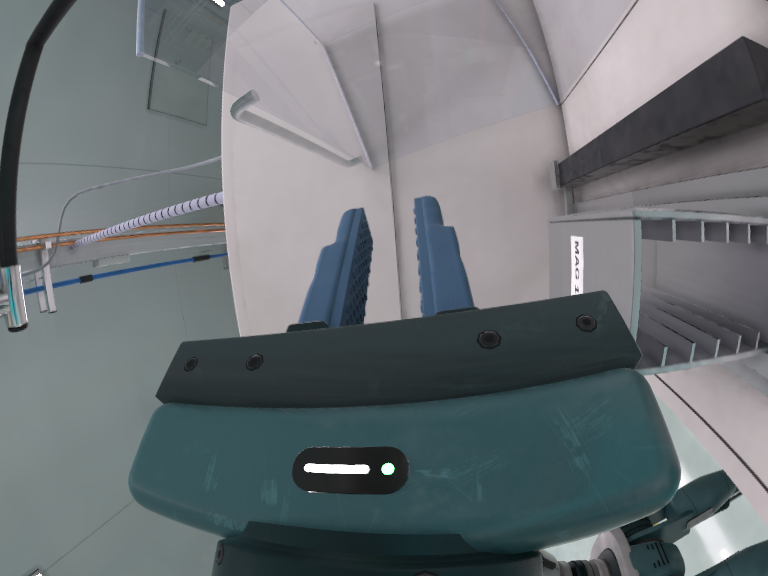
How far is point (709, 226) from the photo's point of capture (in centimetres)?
10.7

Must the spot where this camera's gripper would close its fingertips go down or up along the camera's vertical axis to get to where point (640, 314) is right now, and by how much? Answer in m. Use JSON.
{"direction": "down", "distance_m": 0.049}

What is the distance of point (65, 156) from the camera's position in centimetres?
117.8

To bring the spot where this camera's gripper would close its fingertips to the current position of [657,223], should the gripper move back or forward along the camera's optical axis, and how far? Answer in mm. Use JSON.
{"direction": "back", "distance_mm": 33}

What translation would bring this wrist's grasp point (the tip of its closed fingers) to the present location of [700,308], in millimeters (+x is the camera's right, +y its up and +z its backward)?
(223, -46, -4)

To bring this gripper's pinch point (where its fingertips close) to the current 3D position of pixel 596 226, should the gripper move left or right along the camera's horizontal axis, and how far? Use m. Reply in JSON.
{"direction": "right", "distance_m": 0.115}

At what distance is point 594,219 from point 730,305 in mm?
131

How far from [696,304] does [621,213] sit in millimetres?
158

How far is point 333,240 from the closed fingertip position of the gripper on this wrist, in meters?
0.52

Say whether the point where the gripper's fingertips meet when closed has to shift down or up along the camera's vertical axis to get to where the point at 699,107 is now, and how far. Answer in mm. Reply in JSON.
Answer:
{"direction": "up", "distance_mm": 88}

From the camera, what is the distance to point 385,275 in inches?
25.15

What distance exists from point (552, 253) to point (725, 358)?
0.559 ft

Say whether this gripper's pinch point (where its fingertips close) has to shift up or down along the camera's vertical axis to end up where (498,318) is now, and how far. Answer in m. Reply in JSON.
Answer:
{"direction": "down", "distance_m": 0.038}

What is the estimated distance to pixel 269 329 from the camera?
0.73m

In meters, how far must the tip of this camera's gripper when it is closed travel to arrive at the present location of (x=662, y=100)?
0.24

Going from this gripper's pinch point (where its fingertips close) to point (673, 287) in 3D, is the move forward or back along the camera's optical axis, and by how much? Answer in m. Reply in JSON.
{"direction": "forward", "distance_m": 0.059}

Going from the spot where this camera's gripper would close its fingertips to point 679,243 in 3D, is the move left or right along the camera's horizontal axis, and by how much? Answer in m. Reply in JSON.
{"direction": "right", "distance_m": 0.250}

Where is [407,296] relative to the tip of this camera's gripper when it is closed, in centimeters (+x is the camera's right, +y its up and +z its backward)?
(4.3, -4.8, -49.2)

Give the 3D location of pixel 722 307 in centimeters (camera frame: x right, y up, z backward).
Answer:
(24.2, -1.4, -14.0)

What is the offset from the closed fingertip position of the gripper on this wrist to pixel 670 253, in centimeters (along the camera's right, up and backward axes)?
(25.4, 0.0, -6.1)
